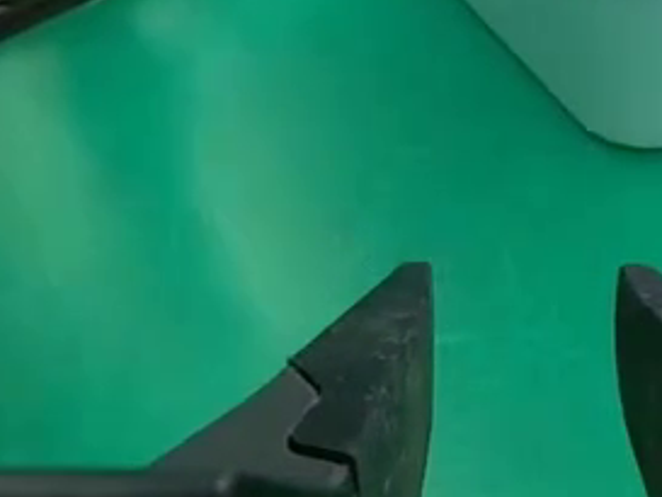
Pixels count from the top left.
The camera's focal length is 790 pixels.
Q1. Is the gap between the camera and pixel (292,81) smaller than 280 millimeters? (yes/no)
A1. No

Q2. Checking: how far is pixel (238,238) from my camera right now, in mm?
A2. ~390 millimeters

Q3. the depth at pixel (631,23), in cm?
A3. ~25.8 centimeters

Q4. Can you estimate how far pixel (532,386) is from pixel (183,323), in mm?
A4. ~159 millimeters

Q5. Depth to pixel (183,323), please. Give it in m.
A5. ~0.374 meters

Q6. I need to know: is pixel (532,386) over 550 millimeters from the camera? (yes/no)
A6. No

